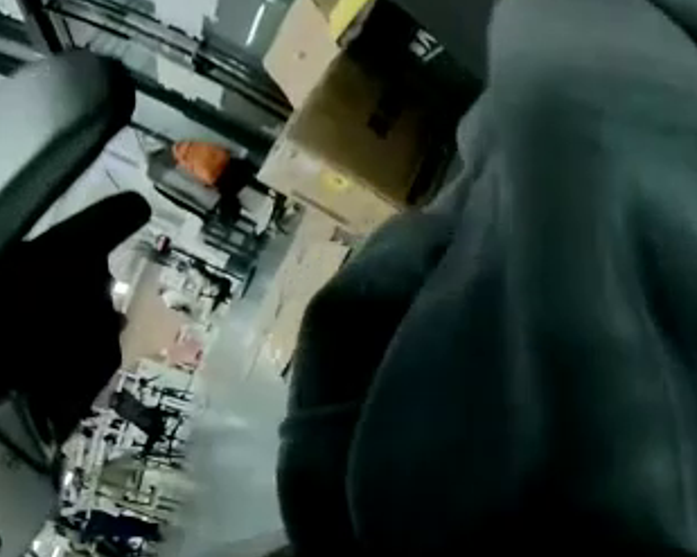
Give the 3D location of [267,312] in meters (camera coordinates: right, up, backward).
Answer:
(-0.557, -0.220, -2.316)

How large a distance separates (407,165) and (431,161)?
0.309 ft

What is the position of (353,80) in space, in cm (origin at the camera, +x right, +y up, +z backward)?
(0.6, 57.2, -95.6)

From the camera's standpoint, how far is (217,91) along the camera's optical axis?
2324 mm

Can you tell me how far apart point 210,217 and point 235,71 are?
1.595 m

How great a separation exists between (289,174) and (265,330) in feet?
4.148

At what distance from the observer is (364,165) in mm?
984

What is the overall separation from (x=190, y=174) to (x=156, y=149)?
40.6cm

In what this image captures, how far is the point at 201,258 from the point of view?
15.051 feet

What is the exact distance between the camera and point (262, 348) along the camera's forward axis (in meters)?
2.028

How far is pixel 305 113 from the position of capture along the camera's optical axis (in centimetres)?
91.2

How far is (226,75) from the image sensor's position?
6.796 feet

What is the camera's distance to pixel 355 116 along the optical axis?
96.5 centimetres

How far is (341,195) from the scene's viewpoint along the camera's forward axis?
111.2cm

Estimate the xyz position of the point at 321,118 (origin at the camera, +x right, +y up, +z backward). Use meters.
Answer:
(-0.076, 0.438, -0.929)

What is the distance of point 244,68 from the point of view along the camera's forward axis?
199.3cm

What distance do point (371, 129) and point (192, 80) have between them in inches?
78.06
